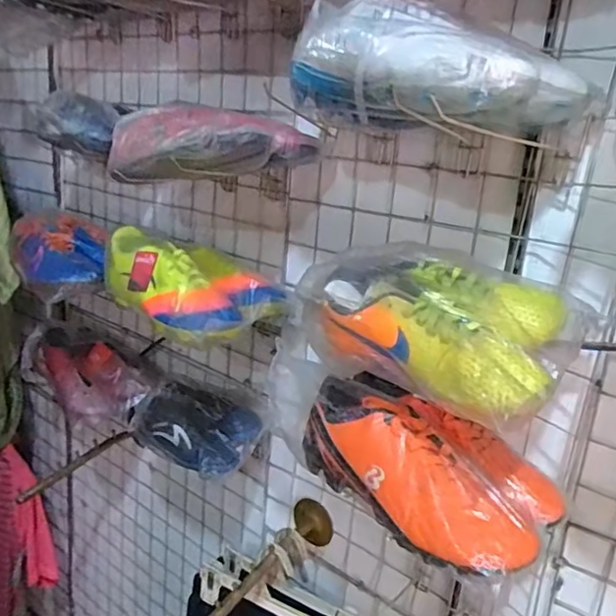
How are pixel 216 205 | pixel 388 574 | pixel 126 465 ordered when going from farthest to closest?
1. pixel 126 465
2. pixel 216 205
3. pixel 388 574

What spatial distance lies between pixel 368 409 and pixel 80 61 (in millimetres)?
890

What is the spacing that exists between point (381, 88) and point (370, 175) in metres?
0.239

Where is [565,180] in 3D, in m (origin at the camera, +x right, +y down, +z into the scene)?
(0.256, -0.126, 0.563)

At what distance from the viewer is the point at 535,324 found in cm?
50.6

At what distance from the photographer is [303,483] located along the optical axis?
88.3cm

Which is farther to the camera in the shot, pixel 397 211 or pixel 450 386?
pixel 397 211

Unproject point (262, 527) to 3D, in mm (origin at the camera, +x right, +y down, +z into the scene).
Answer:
(-75, 368, 937)

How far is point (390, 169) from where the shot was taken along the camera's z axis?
68.4 cm

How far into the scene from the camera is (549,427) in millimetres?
608

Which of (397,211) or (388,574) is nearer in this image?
(397,211)

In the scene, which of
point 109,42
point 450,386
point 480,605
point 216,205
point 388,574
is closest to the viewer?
point 450,386

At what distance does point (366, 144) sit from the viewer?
69.9 centimetres

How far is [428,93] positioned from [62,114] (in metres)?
0.646

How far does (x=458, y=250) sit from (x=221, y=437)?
41.5 cm

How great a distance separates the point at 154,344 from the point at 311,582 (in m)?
0.496

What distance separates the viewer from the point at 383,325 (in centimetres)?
49.5

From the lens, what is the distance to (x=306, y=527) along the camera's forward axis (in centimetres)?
85.7

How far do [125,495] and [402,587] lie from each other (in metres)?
0.669

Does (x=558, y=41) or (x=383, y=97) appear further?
(x=558, y=41)

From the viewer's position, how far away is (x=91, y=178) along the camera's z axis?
44.04 inches

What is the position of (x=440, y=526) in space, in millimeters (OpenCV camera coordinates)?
(113, 185, 470)

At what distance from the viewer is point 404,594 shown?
0.755 meters
